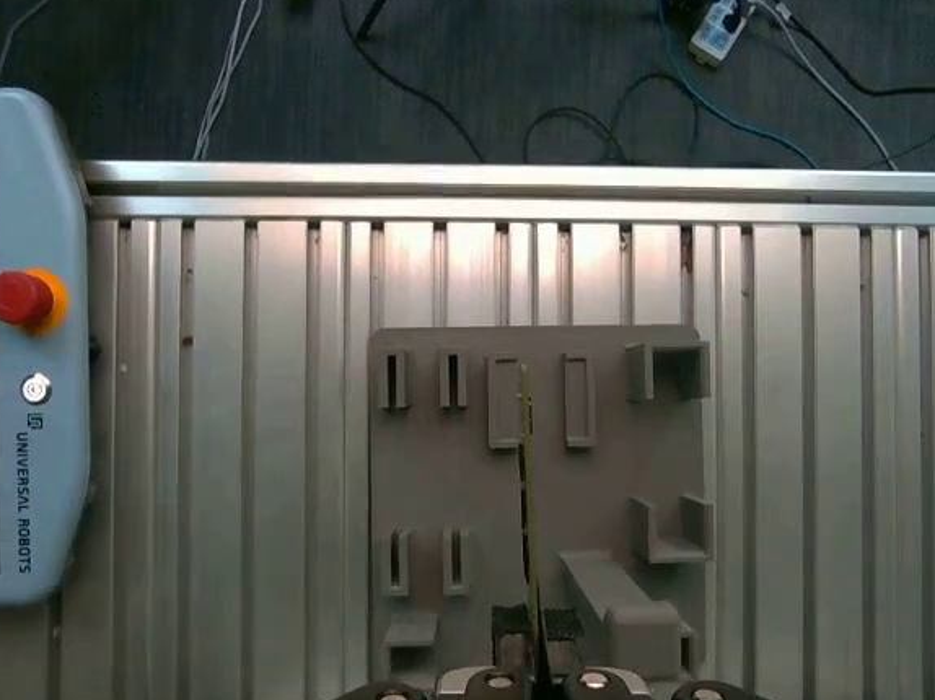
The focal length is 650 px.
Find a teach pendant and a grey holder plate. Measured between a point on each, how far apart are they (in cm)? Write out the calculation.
Teach pendant: pixel (23, 363), depth: about 36.1 cm
Grey holder plate: pixel (465, 479), depth: about 40.1 cm
Gap in the image plane: about 25.8 cm
Depth gap = 40.1 - 36.1 = 4.0 cm
Straight-line distance = sqrt(gap in the image plane^2 + depth gap^2) = sqrt(25.8^2 + 4.0^2) = 26.1 cm
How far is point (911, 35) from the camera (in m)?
1.316
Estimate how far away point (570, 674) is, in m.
0.119
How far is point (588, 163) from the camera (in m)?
1.271
